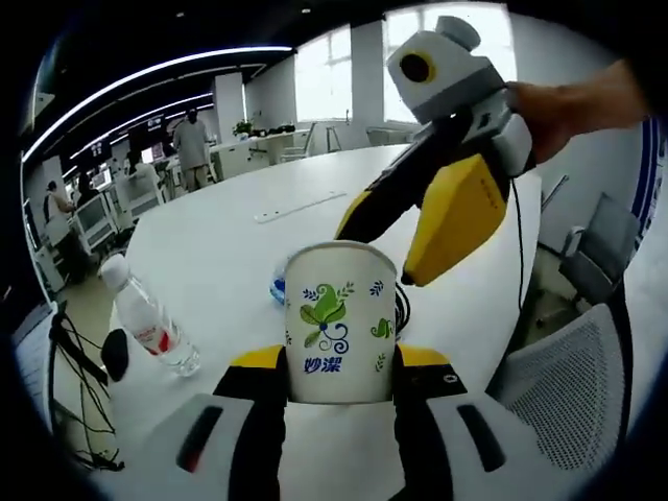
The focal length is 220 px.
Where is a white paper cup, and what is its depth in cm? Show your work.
Pixel: (339, 282)
Endpoints: (286, 322), (395, 322)
Size in the image = 395 - 286 = 109 px
Actual size ≈ 5.4 cm
Distance from the camera = focal length * actual size / size in the image = 220 * 5.4 / 109 = 10.9 cm
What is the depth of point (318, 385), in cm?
7.9
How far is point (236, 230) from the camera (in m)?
0.52
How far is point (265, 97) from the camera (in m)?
4.52
